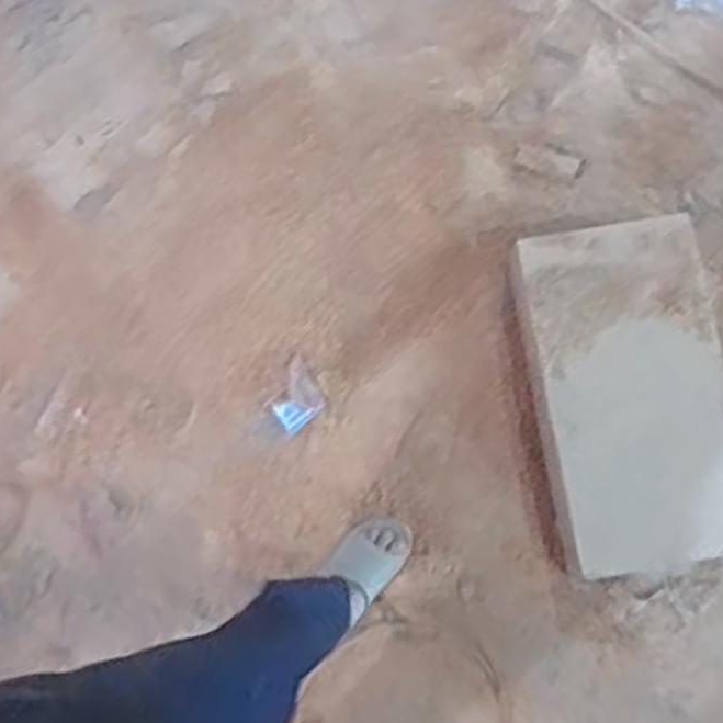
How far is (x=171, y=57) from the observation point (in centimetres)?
162.4

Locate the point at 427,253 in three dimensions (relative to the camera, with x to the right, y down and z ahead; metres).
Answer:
(0.113, -0.184, 1.487)

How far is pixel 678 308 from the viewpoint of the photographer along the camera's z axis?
132.3 centimetres

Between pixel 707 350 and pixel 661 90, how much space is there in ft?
1.785

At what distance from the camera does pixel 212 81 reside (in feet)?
5.229

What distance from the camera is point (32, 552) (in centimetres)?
141.7

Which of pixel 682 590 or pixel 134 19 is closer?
pixel 682 590

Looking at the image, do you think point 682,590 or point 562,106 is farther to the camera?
point 562,106

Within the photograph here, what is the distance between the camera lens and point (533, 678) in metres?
1.334

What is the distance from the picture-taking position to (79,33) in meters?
1.651

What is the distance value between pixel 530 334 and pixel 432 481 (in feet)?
0.943

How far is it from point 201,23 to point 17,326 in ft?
2.154

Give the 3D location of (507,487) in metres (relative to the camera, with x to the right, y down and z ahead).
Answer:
(0.237, 0.204, 1.388)

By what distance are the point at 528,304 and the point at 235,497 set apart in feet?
1.847

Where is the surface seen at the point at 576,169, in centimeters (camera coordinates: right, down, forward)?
(37.8, -33.7, 151.3)

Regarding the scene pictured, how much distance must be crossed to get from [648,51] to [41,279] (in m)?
1.170

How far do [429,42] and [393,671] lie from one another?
1.122 m

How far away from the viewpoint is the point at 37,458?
1.430 meters

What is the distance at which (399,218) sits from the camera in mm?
1511

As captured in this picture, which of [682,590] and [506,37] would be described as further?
[506,37]

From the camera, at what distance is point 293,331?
1.472 meters
